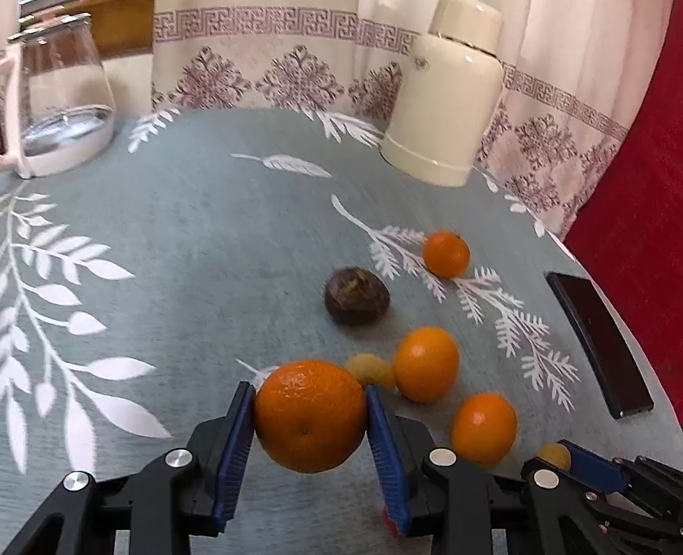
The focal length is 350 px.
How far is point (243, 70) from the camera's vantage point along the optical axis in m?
0.501

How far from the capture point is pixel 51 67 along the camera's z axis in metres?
0.240

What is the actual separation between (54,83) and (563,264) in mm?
628

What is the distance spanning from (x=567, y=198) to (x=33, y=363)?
113.3 cm

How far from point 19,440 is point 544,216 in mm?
1102

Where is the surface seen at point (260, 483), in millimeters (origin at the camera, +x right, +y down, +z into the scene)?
(-36, 94, 139)

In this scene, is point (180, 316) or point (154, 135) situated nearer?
point (180, 316)

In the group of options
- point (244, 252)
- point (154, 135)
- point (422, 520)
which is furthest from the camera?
point (154, 135)

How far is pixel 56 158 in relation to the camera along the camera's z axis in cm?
29.1

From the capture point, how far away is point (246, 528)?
0.393 feet

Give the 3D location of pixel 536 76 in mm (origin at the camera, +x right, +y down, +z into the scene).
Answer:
(457, -466, 619)

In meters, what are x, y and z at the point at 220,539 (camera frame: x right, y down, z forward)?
(-0.049, 0.111, 0.113)

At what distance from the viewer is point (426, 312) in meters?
0.244

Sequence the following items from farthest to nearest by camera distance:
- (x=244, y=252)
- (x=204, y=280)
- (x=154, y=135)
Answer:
(x=154, y=135) > (x=244, y=252) > (x=204, y=280)

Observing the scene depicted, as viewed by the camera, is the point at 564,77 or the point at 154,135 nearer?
the point at 154,135

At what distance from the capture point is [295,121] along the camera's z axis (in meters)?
0.475

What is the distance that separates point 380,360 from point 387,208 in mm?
194

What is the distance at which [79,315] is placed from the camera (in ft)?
0.585

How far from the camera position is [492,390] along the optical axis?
0.205 metres

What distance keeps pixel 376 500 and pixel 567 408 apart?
162mm

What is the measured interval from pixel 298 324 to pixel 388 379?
0.068m

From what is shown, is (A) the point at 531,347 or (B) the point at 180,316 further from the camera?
(A) the point at 531,347

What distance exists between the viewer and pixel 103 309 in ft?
0.614
